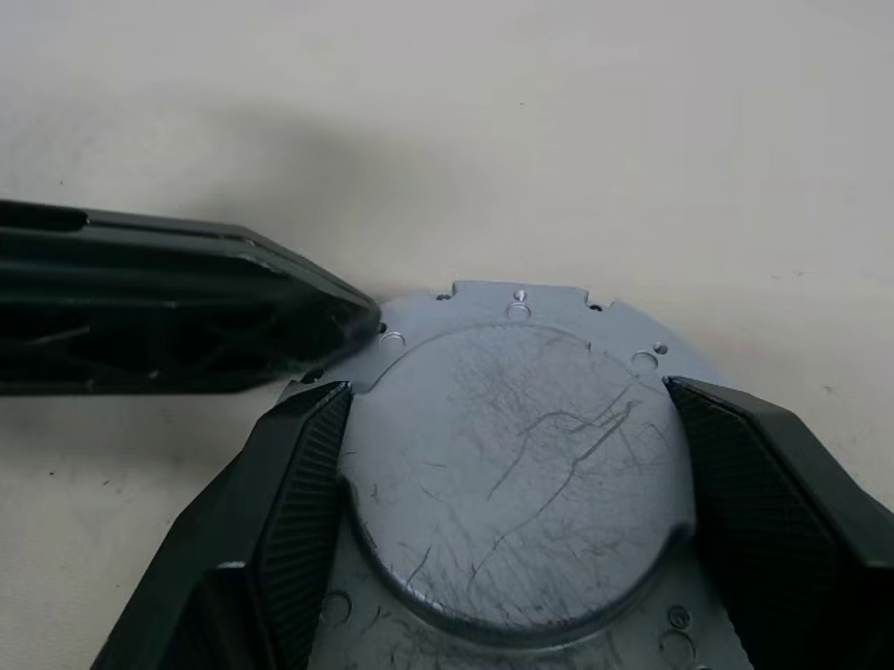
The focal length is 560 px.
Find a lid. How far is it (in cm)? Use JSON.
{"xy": [122, 303], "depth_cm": 8.3}
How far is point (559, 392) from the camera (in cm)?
9.5
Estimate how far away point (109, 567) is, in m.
0.11
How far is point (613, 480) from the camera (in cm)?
8.5
